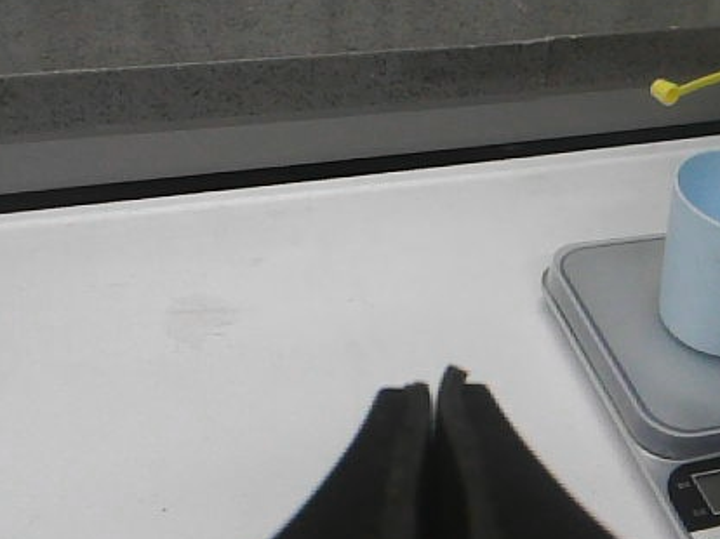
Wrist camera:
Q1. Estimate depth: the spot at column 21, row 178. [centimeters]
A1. 55.9 cm

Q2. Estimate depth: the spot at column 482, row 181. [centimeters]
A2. 59.7 cm

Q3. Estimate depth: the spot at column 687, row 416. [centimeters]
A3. 38.5 cm

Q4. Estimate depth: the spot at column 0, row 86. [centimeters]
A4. 50.9 cm

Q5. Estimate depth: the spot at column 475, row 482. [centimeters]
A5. 8.5 cm

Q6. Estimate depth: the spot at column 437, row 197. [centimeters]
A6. 58.1 cm

